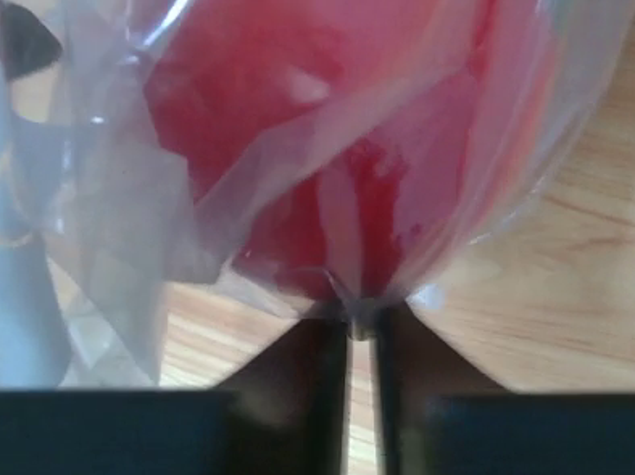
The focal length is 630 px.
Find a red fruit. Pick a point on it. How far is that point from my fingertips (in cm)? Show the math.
Where the fingertips would meet: at (362, 288), depth: about 14.9 cm
Red fruit: at (347, 86), depth: about 11.6 cm
Forward = object depth - fingertip depth = 11.6 - 14.9 = -3.3 cm
Right of the fingertips: about -0.3 cm
Down from the fingertips: about -4.2 cm
Distance = sqrt(forward^2 + right^2 + down^2) = sqrt((-3.3)^2 + (-0.3)^2 + (-4.2)^2) = 5.3 cm
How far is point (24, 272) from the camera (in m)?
0.219
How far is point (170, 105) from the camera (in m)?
0.124
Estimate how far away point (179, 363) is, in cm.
21.8
